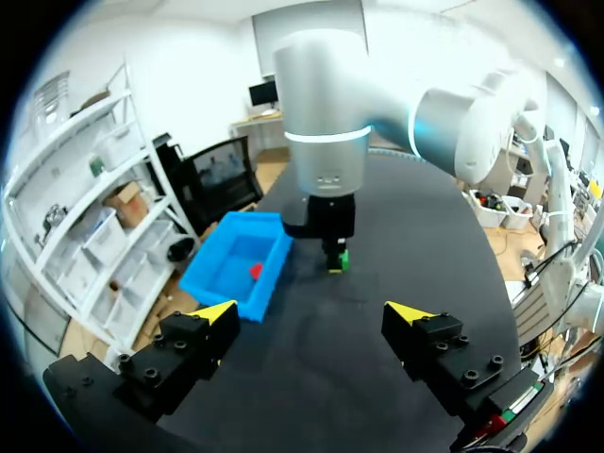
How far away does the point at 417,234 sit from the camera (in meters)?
0.44

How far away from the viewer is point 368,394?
206mm

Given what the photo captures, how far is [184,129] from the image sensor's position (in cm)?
160.3

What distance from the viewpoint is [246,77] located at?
235.9cm

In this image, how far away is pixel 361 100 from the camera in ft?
0.53

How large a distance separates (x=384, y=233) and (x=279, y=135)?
318.6cm

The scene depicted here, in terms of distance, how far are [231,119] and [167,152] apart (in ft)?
4.52

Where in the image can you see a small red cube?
(256, 271)

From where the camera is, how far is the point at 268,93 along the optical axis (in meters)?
2.47

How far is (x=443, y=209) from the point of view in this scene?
499mm

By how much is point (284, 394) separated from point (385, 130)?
378 millimetres

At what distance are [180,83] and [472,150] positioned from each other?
245.2 cm

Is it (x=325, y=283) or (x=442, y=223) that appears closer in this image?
(x=325, y=283)

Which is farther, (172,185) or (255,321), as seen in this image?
(172,185)

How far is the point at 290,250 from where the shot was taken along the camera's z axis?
44.7cm

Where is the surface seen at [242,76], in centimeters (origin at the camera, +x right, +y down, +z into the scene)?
(-105.2, -237.0, 224.9)

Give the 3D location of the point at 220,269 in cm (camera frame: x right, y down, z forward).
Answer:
(-20.7, 8.8, 41.9)
